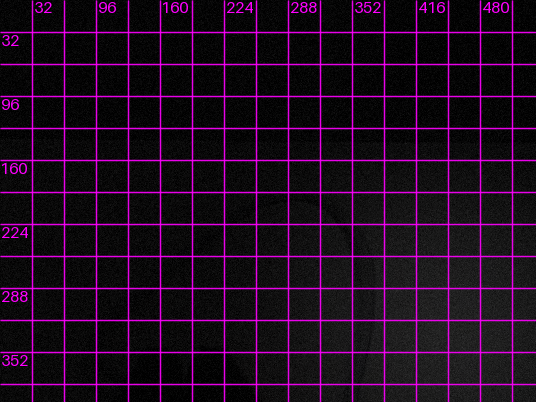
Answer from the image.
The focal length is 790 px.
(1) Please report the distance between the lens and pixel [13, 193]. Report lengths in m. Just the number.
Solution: 0.574
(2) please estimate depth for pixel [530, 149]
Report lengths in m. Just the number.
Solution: 0.719
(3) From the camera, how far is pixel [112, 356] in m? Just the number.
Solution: 0.424
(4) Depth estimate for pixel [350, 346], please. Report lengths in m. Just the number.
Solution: 0.452
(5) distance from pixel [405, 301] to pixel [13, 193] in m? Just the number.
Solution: 0.290
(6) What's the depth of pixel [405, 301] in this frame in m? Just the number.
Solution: 0.496
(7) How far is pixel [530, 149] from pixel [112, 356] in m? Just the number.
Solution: 0.444
